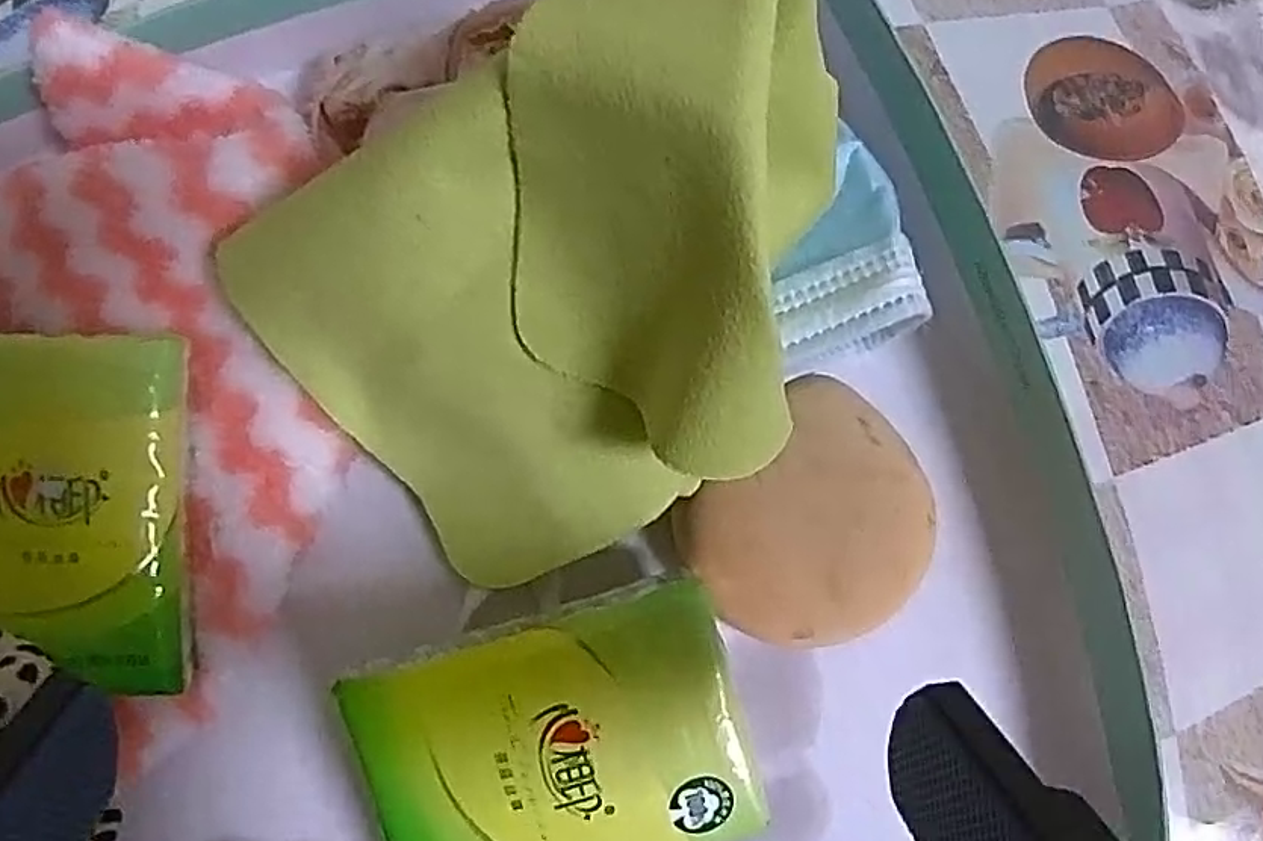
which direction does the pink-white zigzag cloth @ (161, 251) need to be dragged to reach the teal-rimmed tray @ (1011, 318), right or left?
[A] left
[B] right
[B] right
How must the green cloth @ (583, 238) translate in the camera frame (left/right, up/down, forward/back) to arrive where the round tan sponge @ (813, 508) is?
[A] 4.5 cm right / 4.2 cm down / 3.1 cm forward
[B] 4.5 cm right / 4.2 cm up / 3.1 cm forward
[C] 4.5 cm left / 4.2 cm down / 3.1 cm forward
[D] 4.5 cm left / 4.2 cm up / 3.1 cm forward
[A] 4.5 cm right / 4.2 cm down / 3.1 cm forward
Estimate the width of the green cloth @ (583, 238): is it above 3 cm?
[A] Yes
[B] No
[A] Yes
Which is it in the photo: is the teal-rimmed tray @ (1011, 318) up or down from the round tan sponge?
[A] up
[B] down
[A] up
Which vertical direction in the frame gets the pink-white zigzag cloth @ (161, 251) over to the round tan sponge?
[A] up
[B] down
[B] down
